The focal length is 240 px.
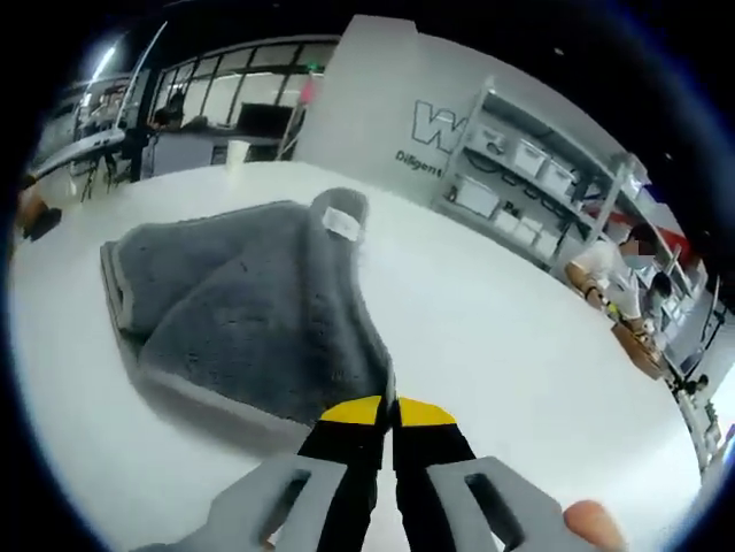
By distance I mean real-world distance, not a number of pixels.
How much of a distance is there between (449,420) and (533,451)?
17.1 cm

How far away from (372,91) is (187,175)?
246.7 cm

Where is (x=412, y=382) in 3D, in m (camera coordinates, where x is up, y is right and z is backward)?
(-0.081, 0.027, -0.195)

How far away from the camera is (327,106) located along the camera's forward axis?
2145 mm

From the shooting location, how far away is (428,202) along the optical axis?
98.73 inches

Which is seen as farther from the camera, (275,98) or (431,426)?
(275,98)

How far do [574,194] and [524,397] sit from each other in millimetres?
2966

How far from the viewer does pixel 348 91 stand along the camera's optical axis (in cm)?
203.2

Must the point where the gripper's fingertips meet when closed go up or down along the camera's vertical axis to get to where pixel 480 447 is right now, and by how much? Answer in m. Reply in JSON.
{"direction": "down", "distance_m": 0.075}

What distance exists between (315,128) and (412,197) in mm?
1410

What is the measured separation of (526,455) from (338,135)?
9.576ft

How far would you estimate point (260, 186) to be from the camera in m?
0.49

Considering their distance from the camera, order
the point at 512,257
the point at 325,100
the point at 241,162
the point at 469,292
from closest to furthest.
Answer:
1. the point at 469,292
2. the point at 241,162
3. the point at 512,257
4. the point at 325,100

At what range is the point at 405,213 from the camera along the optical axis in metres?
0.72

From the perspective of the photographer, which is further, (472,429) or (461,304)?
(461,304)

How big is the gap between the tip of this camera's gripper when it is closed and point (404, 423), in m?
0.05

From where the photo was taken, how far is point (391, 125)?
2.20 m

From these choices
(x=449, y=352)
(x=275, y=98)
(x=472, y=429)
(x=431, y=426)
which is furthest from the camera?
(x=275, y=98)

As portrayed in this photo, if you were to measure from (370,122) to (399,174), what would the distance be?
686 mm

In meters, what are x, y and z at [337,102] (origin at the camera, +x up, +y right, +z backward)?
(2.058, -0.489, -2.116)

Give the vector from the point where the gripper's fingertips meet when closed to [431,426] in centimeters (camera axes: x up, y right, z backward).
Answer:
(0.3, 0.8, 4.8)

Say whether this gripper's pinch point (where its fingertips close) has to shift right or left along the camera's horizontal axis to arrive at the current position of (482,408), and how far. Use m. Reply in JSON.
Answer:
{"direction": "right", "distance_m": 0.083}

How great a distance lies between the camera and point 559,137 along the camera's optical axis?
1407mm

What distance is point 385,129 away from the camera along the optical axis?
2.23 meters

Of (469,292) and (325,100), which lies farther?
(325,100)

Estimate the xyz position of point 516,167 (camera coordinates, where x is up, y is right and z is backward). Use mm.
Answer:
(977, 1106, -1587)

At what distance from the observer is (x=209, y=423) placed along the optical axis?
0.10m
